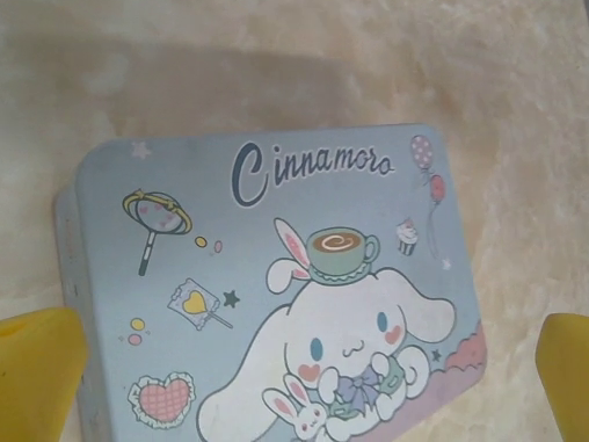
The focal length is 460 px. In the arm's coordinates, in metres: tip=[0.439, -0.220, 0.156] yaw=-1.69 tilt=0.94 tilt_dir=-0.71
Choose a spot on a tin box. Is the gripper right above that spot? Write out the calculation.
Tin box: pixel (269, 280)
Where the gripper would land: (188, 321)
Error right in the picture ~ 0.029 m
Error up in the picture ~ 0.013 m
Picture right, in the arm's axes = (cos(yaw), sin(yaw)) = (cos(-1.69), sin(-1.69)) = (-0.119, -0.993)
Picture up, in the arm's axes = (-sin(yaw), cos(yaw)) = (0.993, -0.119)
Move = error right * picture right + error up * picture up = 0.029 * (-0.119, -0.993) + 0.013 * (0.993, -0.119) = (0.009, -0.030) m
Goal = tip + move = (0.439, -0.220) + (0.009, -0.030) = (0.448, -0.250) m
Length of the move = sqrt(0.009**2 + (-0.030)**2) = 0.031 m
Lined up (within 0.02 m)? 0.031 >= 0.02, so no
